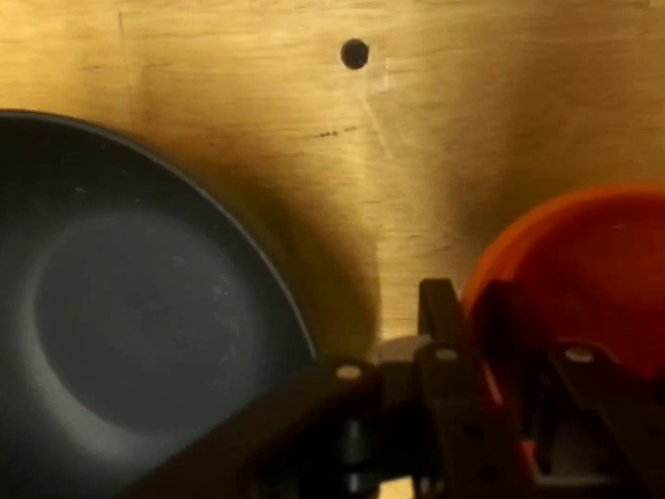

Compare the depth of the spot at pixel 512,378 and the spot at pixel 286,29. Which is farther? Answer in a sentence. The farther one is the spot at pixel 286,29.
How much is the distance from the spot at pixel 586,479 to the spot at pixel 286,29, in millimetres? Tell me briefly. About 175 millimetres.
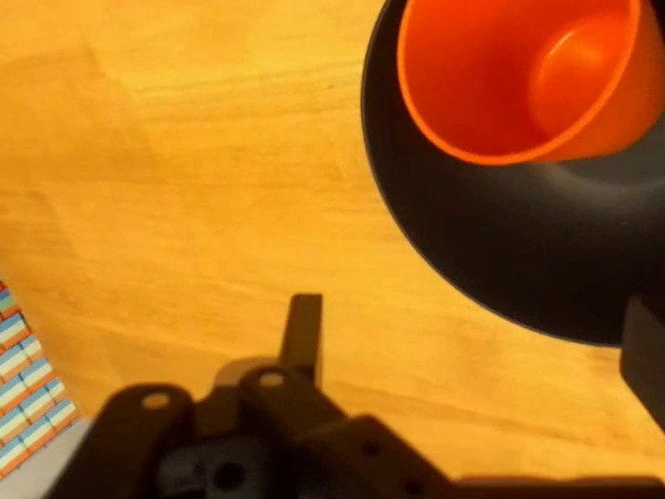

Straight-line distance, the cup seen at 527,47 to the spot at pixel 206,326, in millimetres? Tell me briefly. 359 millimetres or so.
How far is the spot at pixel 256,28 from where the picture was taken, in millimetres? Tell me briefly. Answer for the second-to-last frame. About 228 millimetres from the camera.
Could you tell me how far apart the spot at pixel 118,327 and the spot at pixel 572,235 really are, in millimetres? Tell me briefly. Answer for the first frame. Around 170 millimetres, point to point.
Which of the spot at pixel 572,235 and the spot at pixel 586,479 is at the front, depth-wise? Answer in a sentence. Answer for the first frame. The nearer one is the spot at pixel 586,479.
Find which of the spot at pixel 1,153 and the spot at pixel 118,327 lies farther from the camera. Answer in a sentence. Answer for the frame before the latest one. That would be the spot at pixel 118,327.
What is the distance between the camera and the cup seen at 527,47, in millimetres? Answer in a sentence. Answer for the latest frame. That's 273 millimetres.
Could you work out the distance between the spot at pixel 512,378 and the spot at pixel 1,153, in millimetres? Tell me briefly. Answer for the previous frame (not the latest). Just about 161 millimetres.
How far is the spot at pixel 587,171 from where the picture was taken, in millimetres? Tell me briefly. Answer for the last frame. 303 millimetres, roughly.
